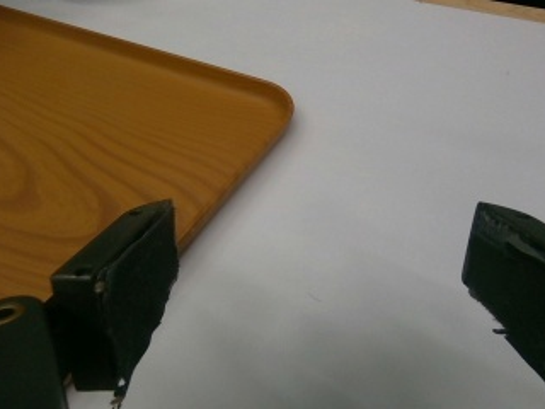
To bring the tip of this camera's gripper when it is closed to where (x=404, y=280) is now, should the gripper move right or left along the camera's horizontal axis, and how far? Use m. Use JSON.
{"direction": "right", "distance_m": 0.047}

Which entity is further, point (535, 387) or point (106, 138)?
point (106, 138)

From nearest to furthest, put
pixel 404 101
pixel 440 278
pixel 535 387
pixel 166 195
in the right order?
1. pixel 535 387
2. pixel 440 278
3. pixel 166 195
4. pixel 404 101

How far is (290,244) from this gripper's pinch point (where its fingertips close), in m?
0.07

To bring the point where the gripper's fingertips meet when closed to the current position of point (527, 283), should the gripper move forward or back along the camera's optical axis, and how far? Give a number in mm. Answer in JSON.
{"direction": "back", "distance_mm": 40}

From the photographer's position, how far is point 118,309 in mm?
66

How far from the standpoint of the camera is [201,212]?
0.18m

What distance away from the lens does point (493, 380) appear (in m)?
0.14

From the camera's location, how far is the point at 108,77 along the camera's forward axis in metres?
0.28

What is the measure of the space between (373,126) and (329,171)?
0.172ft

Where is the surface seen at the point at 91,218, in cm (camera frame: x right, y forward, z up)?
(-9.2, 19.1, -0.7)

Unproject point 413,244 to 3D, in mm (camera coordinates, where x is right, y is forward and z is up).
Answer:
(68, 177, -19)

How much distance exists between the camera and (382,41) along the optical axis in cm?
31.5

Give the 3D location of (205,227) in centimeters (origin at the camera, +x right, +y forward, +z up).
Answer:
(-3.4, 18.7, -1.2)

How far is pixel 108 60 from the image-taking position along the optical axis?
298 millimetres

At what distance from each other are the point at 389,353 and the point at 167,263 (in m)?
0.10

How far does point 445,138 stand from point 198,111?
0.527ft

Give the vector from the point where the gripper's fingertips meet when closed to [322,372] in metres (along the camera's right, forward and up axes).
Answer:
(0.007, 0.027, -0.057)

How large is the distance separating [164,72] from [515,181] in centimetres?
24.8

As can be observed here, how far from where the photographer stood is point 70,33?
320mm

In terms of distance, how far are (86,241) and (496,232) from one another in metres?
0.17

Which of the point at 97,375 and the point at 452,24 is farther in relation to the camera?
the point at 452,24

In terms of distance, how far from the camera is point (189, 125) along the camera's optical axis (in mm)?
240

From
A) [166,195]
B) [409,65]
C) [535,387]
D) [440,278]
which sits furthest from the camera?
[409,65]

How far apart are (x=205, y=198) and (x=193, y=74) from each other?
0.399 ft

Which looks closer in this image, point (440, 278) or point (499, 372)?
point (499, 372)

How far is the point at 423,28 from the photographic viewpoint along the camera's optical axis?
1.085 ft
